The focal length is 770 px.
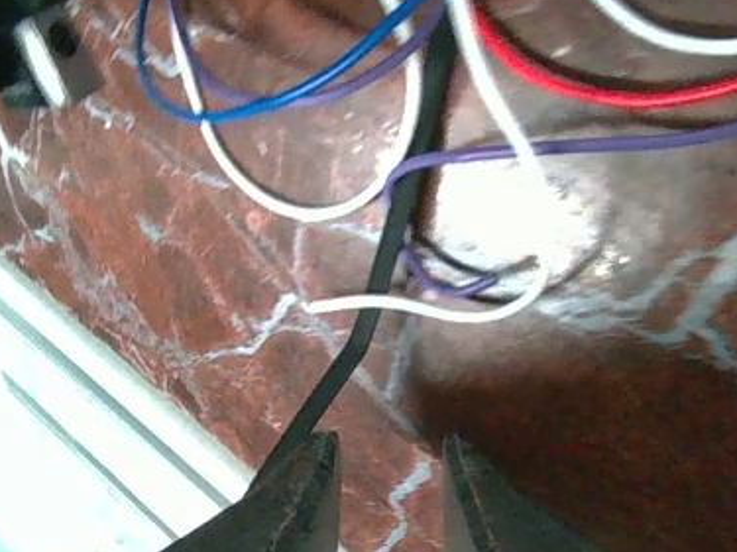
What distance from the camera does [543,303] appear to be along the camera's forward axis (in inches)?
5.10

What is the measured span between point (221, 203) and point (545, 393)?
3.29 inches

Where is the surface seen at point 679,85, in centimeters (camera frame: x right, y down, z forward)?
(4.3, -2.6, 10.8)

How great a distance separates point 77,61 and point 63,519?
18.5cm

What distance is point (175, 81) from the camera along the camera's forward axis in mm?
173

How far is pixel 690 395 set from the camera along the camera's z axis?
0.12 meters

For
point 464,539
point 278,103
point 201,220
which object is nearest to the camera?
point 464,539

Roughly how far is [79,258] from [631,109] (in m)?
0.16

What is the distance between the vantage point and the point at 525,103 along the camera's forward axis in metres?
0.12

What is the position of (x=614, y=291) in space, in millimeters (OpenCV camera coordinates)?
(39, 3, 121)

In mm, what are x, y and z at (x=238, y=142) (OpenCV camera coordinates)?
(-27, -27, 165)

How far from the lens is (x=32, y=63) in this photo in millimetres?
137

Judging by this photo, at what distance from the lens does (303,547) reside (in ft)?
0.31

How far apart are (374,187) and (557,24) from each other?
4.4cm

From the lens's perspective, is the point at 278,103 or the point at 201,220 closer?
the point at 278,103

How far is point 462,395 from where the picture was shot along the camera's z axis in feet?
0.47

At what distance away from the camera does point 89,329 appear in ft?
0.73

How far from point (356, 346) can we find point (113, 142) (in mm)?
83

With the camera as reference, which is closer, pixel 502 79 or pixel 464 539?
pixel 464 539

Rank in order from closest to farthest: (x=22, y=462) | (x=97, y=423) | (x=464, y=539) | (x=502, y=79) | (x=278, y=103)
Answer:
(x=464, y=539), (x=502, y=79), (x=278, y=103), (x=97, y=423), (x=22, y=462)

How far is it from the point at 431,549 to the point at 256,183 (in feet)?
0.28

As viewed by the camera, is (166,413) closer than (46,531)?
Yes

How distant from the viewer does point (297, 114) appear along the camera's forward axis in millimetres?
154
